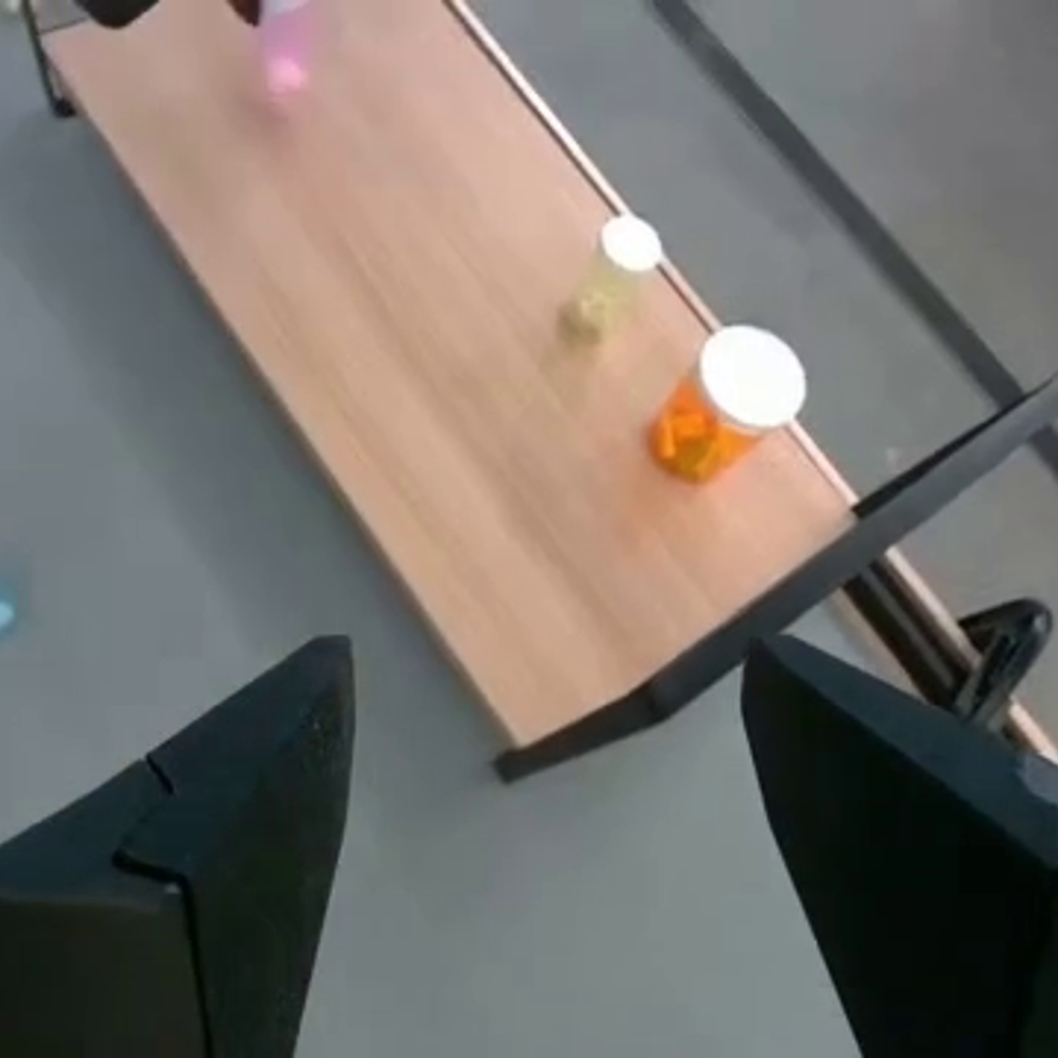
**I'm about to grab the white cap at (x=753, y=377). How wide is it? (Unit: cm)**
About 4.5 cm, judging by the image.

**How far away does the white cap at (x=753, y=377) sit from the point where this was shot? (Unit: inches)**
It's roughly 14.7 in from the lens.

